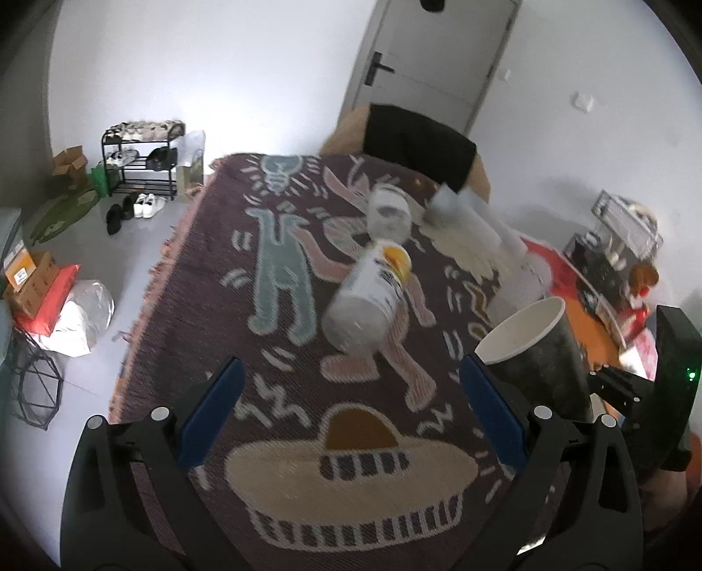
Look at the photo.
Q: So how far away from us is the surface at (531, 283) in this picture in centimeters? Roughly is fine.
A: 35
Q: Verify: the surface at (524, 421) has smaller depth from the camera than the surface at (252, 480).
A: yes
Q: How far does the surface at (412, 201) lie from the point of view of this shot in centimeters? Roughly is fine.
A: 55
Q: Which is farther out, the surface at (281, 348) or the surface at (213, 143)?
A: surface at (213, 143)
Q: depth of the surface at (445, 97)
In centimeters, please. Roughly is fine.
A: 141
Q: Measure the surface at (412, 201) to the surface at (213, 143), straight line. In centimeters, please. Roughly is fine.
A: 161
